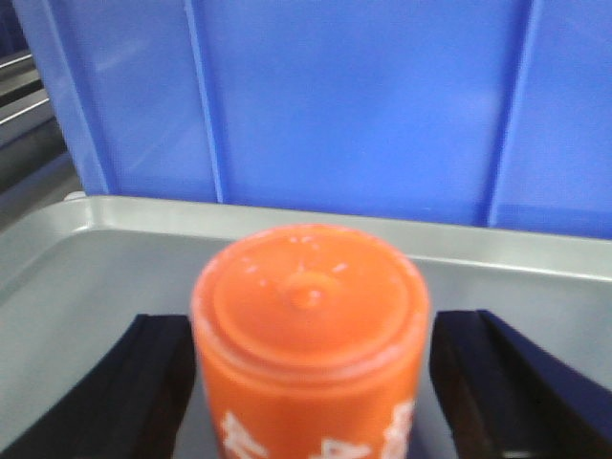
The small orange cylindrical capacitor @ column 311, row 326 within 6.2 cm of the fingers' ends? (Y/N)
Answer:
Y
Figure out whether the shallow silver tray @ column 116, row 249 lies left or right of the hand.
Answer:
left
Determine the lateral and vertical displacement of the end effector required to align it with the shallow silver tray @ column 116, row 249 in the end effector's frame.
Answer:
left by 9.9 cm, then down by 3.6 cm
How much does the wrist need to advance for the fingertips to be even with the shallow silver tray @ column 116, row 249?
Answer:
12.6 cm
